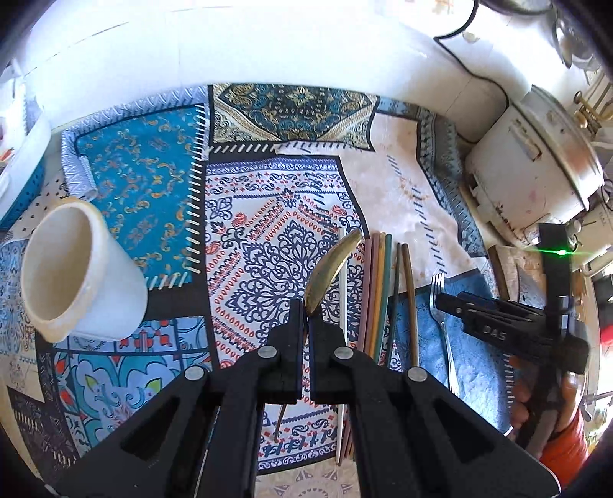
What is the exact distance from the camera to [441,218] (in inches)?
11.85

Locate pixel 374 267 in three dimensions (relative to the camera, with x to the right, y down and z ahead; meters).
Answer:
(0.070, 0.021, 0.236)

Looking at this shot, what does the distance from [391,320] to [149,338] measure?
22.7 centimetres

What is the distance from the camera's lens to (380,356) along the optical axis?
201mm

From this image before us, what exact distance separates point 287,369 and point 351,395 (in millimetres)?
24

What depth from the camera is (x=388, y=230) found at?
26.6cm

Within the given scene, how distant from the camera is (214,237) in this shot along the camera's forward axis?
21.3 centimetres

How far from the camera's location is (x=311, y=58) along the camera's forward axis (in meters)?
0.23

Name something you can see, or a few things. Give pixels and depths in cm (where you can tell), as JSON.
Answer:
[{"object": "patterned cloth", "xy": [268, 215], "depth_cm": 23.3}, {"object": "gold spoon", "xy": [331, 268], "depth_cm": 10.8}, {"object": "blue basket", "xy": [23, 169]}, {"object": "white appliance", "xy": [529, 161]}, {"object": "white cup", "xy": [77, 268]}]

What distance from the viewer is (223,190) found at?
0.779 ft

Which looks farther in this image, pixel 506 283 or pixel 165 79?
pixel 506 283

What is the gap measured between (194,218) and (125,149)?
0.555 ft

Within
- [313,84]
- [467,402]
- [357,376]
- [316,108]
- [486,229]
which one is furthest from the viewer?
[486,229]

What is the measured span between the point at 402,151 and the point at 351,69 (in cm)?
16.8

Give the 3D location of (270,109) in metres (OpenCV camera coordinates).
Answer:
(-0.050, -0.189, 0.284)

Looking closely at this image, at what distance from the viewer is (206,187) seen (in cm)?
23.3

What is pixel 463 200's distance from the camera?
1.164 feet
